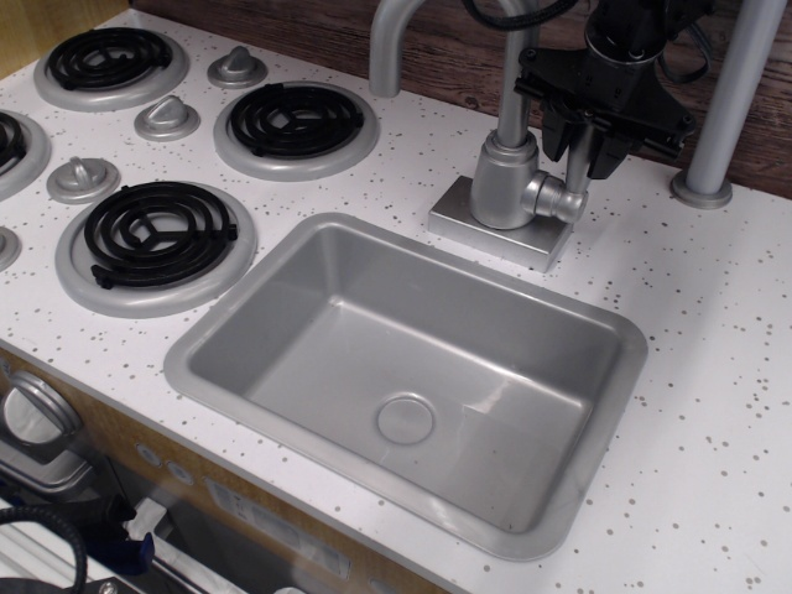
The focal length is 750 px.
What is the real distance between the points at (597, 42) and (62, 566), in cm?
32.7
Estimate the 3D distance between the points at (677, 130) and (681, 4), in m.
0.081
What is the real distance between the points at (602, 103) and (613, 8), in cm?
6.3
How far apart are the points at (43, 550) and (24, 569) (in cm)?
0.9
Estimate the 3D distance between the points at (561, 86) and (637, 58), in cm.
5.8
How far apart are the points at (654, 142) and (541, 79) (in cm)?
7.5
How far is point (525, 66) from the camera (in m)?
0.426
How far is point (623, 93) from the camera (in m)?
0.395
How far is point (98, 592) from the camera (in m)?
0.262
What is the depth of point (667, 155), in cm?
42.6
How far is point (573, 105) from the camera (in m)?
0.433
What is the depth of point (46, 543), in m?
0.274
